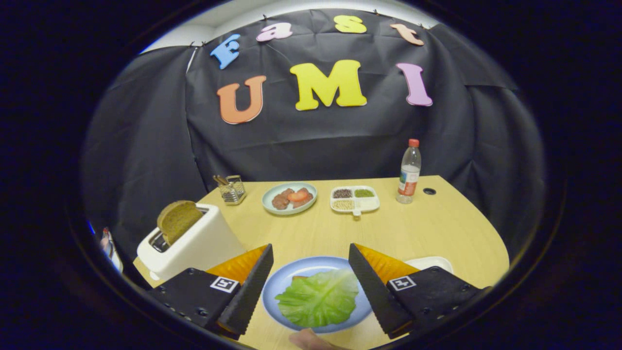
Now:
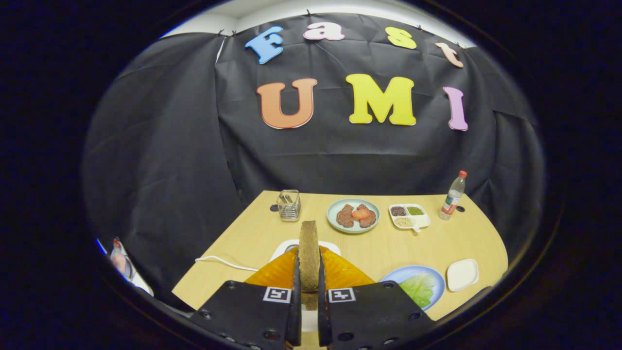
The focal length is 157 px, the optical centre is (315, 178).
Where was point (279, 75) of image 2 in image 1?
[235, 76]
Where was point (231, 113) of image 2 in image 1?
[196, 114]
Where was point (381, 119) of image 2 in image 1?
[327, 103]
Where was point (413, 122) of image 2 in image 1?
[363, 102]
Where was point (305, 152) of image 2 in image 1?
[257, 143]
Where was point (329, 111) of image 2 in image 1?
[278, 102]
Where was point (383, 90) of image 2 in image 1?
[327, 75]
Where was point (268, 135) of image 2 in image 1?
[226, 131]
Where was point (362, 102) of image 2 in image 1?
[307, 89]
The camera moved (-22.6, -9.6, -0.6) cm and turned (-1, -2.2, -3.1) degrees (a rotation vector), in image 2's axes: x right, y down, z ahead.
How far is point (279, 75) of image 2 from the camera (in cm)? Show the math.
Same point in image 1: (235, 76)
Lens distortion: too large to triangulate
Estimated depth ≈ 65.7 cm
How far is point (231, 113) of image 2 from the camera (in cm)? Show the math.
Same point in image 1: (196, 114)
Lens distortion: too large to triangulate
Estimated depth ≈ 74.3 cm
